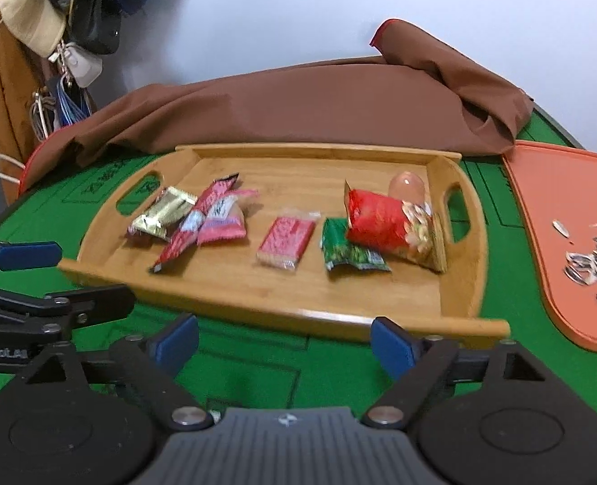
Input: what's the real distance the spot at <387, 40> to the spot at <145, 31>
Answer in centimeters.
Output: 80.7 cm
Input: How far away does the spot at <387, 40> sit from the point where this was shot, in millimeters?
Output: 572 mm
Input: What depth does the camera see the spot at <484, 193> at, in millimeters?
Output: 340 mm
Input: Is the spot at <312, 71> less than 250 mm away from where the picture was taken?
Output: no
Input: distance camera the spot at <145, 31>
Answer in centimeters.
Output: 87.5 cm
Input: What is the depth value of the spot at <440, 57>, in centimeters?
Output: 48.1 cm
